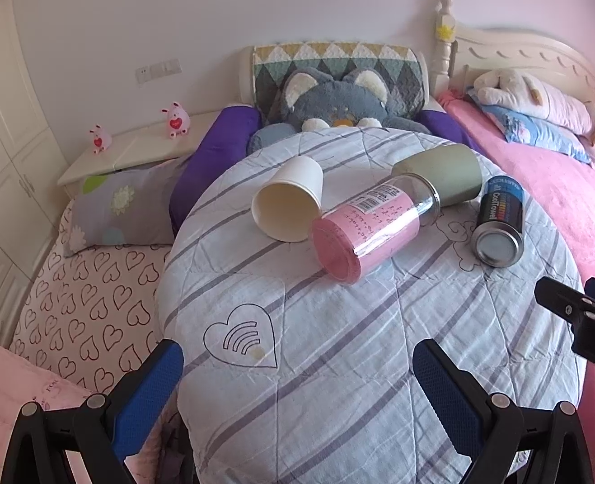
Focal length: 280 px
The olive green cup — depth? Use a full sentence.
The distance from the camera to the olive green cup comes out to 0.285 m.
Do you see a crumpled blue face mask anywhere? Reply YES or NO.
NO
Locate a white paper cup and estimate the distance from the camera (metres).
column 289, row 199, 0.275 m
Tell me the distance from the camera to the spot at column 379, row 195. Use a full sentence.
The estimated depth of the spot at column 379, row 195 from the camera is 0.250 m.
